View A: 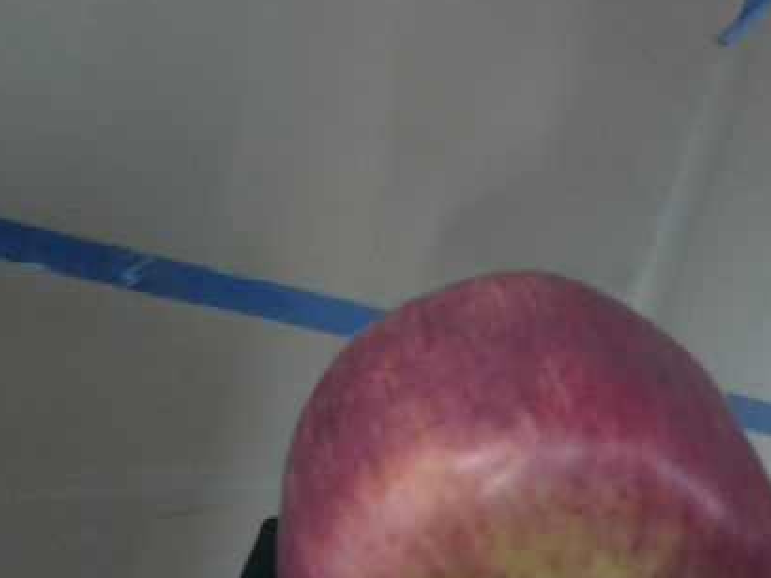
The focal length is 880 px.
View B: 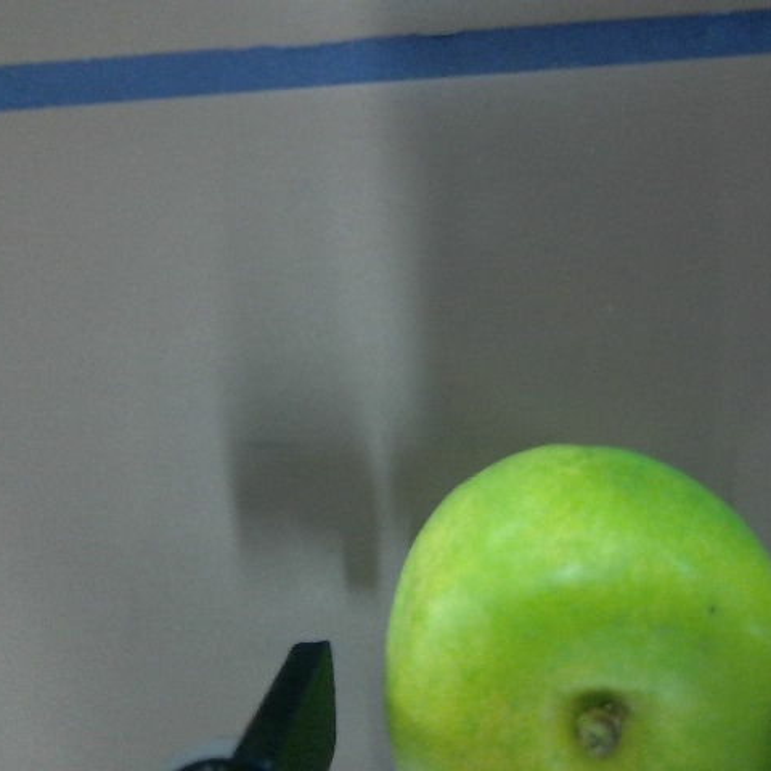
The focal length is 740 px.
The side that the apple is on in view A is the right.
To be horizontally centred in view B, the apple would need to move left.
